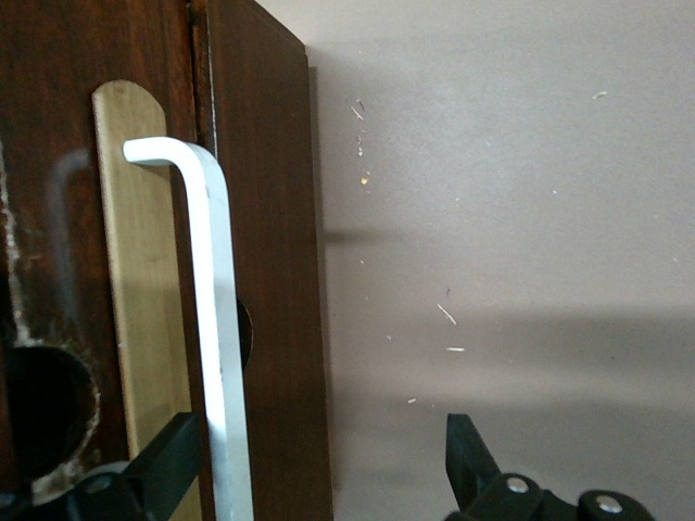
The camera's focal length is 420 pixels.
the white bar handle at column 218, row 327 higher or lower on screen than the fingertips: higher
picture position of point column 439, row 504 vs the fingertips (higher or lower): lower
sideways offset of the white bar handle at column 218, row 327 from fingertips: left by 3 centimetres
